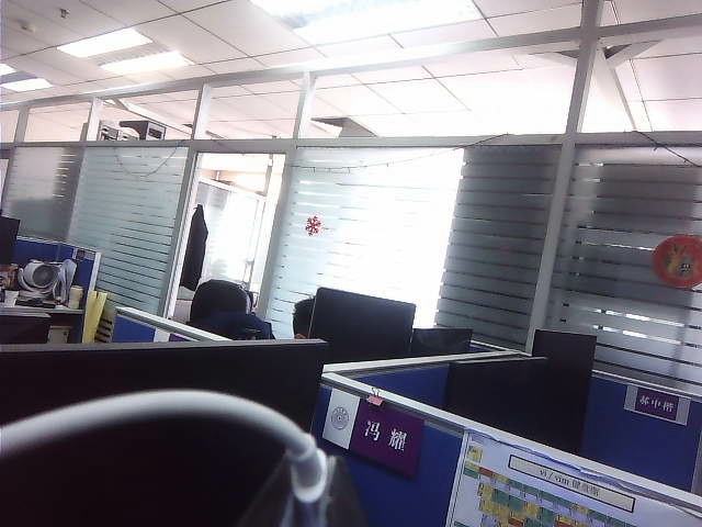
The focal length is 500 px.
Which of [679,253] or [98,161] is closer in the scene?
[679,253]

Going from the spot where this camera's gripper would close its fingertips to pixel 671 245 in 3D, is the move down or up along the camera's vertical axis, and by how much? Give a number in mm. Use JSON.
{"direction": "up", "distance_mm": 100}

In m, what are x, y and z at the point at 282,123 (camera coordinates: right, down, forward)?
(-0.634, -1.149, 4.050)

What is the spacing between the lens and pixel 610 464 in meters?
1.556

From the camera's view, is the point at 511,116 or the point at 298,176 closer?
the point at 298,176

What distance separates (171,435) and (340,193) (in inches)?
79.55

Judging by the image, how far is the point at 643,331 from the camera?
161.6 cm

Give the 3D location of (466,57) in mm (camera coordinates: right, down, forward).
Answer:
(465, -908, 2191)

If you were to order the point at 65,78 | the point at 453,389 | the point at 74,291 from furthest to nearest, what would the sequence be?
the point at 65,78 > the point at 74,291 > the point at 453,389

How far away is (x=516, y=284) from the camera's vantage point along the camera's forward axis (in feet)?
6.141

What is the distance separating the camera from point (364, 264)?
228.0 centimetres

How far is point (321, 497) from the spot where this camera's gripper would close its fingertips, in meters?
0.012

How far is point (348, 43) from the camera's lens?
2.806 metres

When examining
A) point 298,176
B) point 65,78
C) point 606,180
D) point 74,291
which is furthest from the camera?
point 65,78

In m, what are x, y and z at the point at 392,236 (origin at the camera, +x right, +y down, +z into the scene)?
(0.141, -0.127, 2.215)

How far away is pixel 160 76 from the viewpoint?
388.5cm

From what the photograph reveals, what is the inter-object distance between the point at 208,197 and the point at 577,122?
2.754m

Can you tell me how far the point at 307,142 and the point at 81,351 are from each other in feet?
7.553

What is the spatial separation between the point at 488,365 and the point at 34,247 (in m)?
3.633

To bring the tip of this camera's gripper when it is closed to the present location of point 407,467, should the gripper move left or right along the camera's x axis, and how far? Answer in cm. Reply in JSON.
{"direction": "right", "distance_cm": 8.0}

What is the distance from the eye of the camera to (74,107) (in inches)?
177.13

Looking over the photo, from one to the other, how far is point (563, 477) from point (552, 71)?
242.9cm

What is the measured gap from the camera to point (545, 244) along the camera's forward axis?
1.809 metres

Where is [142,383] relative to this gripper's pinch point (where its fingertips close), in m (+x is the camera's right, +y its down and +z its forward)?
(-0.173, 0.061, 0.322)

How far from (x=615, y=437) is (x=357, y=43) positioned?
230.6 centimetres

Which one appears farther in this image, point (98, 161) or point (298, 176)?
point (98, 161)

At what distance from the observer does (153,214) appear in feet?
10.786
